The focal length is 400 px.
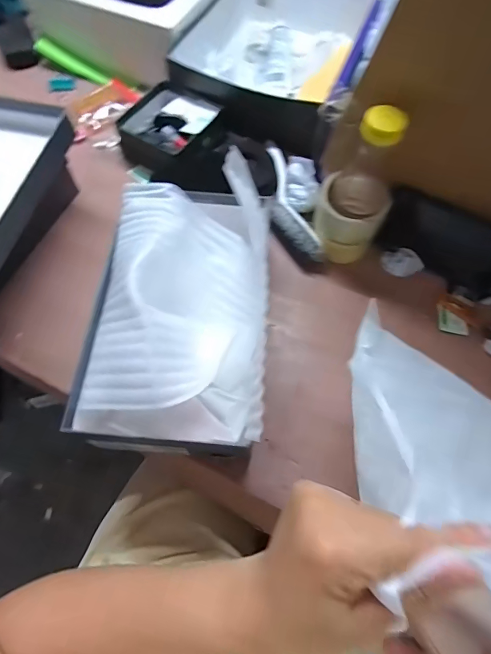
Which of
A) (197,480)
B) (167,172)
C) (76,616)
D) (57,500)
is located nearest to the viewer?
(76,616)

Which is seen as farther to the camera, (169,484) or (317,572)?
(169,484)

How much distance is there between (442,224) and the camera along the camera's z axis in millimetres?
633

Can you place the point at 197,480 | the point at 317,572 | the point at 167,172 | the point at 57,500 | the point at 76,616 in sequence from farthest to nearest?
1. the point at 57,500
2. the point at 167,172
3. the point at 197,480
4. the point at 76,616
5. the point at 317,572

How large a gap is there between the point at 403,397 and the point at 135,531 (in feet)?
1.210

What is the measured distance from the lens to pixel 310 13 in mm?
744

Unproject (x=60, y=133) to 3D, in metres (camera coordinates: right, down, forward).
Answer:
(-0.224, -0.234, 0.487)

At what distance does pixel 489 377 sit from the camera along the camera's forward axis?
0.482m

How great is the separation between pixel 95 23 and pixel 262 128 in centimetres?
37.1

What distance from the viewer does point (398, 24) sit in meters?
0.466

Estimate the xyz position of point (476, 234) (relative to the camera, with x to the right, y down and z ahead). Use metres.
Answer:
(0.345, -0.138, 0.603)

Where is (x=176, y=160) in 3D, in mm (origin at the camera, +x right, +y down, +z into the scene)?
(-99, -240, 580)

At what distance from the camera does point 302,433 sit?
18.08 inches

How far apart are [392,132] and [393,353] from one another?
0.219 m

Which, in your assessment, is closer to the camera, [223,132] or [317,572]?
[317,572]

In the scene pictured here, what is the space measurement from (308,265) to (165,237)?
0.211m

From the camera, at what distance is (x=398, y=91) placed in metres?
0.489

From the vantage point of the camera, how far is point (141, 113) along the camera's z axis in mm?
610

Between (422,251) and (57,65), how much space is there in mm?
735

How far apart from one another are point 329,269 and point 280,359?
15.0cm

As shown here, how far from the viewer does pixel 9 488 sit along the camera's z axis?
1.061m

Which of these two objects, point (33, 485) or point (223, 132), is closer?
point (223, 132)

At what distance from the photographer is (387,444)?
0.260 m
